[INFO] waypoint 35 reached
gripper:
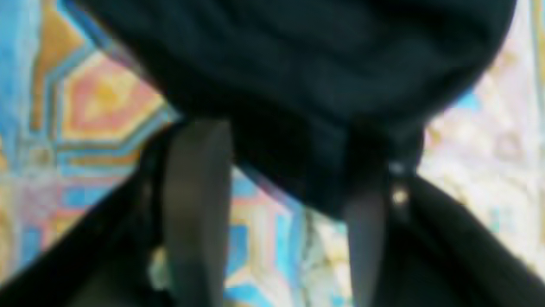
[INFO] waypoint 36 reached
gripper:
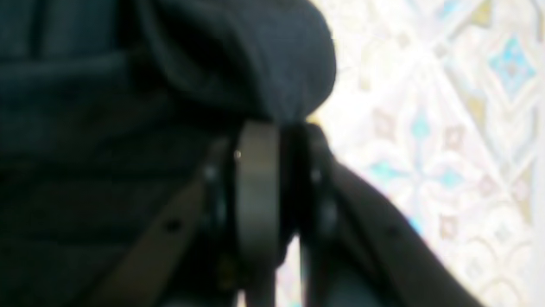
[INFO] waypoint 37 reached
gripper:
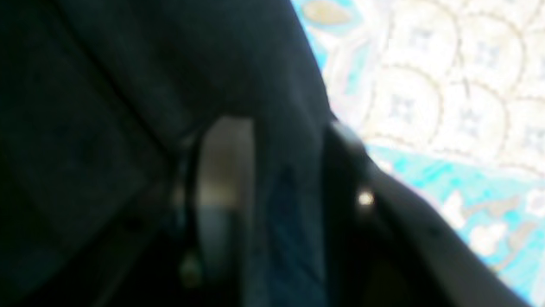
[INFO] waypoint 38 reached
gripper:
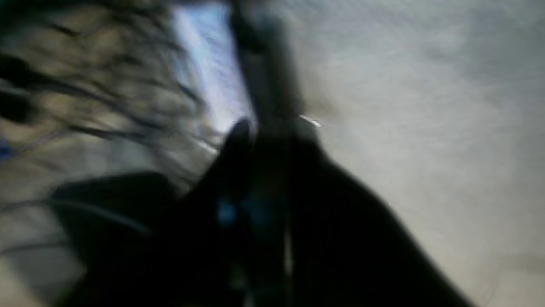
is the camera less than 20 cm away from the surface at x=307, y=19 Nope.
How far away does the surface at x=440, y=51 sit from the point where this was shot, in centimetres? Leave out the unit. 23.1
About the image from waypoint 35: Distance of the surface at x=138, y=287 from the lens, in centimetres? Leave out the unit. 8.7
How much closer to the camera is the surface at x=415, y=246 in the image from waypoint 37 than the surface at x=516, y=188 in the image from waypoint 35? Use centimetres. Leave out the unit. 8.5
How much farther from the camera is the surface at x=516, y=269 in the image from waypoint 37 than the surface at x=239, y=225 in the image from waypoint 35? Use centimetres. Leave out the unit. 3.8
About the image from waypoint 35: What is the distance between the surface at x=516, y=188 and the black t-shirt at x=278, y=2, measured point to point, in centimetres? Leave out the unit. 10.2
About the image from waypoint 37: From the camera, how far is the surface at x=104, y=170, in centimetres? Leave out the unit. 14.4
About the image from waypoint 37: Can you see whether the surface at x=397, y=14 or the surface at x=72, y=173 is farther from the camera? surface at x=397, y=14
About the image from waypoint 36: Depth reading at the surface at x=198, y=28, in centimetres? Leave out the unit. 16.5
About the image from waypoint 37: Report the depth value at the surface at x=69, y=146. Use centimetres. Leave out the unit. 14.3
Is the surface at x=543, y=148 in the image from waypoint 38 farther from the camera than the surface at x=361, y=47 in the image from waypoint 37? Yep.
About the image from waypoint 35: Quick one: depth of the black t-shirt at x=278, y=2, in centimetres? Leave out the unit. 15.8
